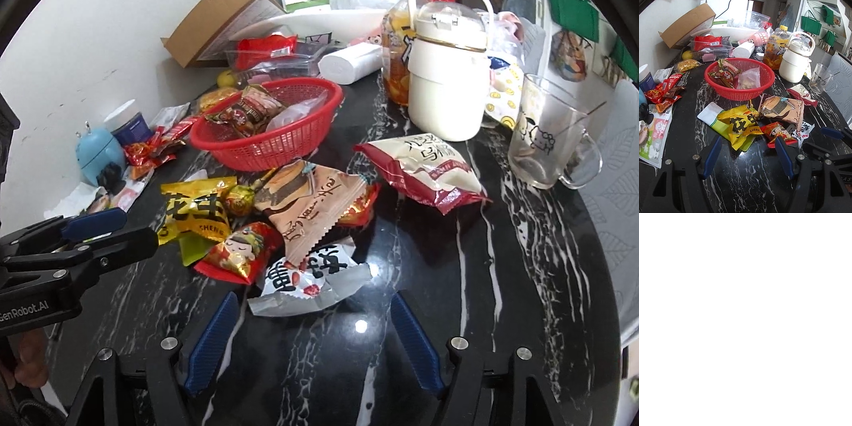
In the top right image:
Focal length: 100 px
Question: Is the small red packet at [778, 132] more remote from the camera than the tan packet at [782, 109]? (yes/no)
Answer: no

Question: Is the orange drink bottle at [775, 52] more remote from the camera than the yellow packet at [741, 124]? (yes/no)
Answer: yes

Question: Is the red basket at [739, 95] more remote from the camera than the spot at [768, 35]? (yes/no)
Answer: no

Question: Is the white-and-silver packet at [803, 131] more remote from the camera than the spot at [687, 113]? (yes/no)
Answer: no

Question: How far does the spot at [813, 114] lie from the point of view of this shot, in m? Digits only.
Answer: 0.254

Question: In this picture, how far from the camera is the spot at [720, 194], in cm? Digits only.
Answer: 11.2

